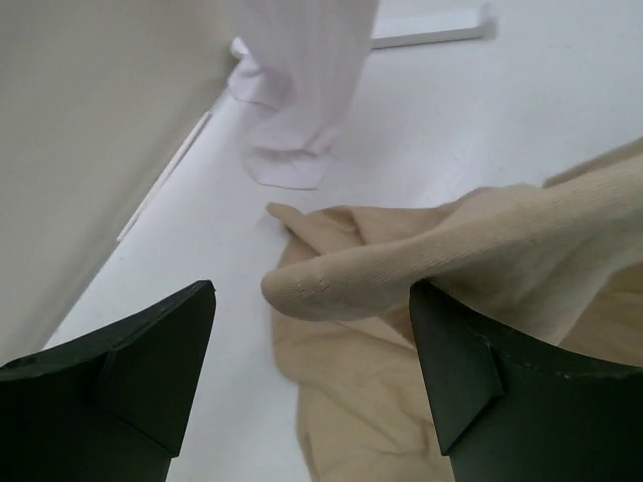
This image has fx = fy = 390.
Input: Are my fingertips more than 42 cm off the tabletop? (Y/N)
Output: N.
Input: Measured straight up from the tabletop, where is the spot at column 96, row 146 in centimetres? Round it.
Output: 9 cm.
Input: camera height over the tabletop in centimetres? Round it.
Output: 44 cm.
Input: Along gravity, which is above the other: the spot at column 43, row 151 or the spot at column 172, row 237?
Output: The spot at column 43, row 151.
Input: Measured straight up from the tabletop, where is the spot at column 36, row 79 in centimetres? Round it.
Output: 19 cm.
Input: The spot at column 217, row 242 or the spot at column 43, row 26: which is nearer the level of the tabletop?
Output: The spot at column 217, row 242.
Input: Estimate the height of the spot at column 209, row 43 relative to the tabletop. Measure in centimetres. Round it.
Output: 5 cm.
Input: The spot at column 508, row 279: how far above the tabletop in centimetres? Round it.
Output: 30 cm.
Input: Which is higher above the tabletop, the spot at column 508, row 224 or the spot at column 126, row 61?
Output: The spot at column 508, row 224.
